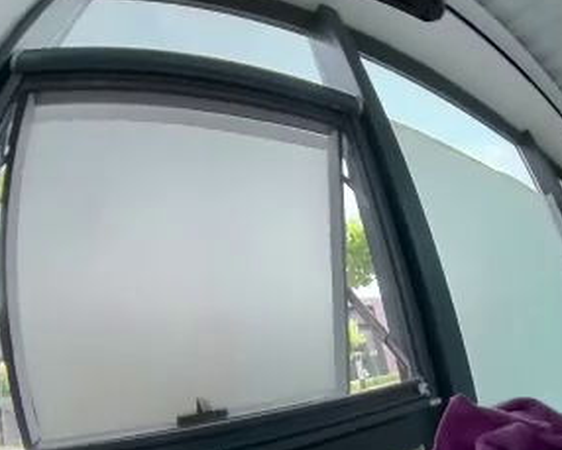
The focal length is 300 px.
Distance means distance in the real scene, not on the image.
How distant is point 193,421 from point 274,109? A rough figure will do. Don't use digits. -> Seventy-seven centimetres.
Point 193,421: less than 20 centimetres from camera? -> No.
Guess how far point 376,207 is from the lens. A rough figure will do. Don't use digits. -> Sixty-eight centimetres.
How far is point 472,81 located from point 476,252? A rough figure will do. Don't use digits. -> One hundred twenty-two centimetres.
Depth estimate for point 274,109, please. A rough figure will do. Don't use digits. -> Eighty centimetres.
